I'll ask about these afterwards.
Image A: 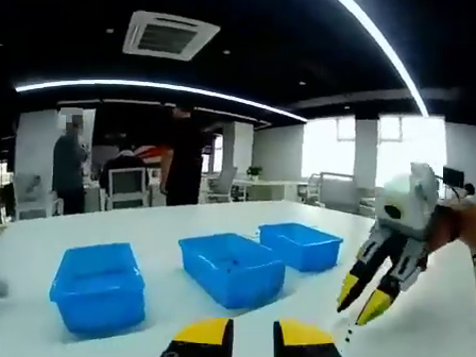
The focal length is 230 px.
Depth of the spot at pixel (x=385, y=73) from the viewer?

Approximately 2.65 m.

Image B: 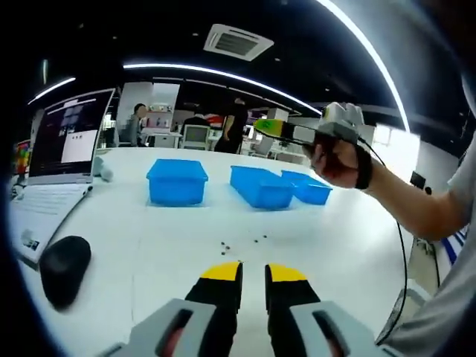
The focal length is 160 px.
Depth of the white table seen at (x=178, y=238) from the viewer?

The camera is 0.19 m from the white table seen at (x=178, y=238).

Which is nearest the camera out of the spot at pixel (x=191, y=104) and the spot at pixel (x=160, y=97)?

The spot at pixel (x=160, y=97) is closer.

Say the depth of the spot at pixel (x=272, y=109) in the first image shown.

I'd say 4.81 m.

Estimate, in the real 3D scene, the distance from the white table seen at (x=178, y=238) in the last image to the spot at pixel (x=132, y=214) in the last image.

Somewhere around 0.10 m.

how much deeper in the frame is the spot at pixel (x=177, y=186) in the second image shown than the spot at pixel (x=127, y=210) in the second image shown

Approximately 0.06 m.

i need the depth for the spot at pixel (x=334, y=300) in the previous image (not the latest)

The spot at pixel (x=334, y=300) in the previous image (not the latest) sits about 0.27 m away.

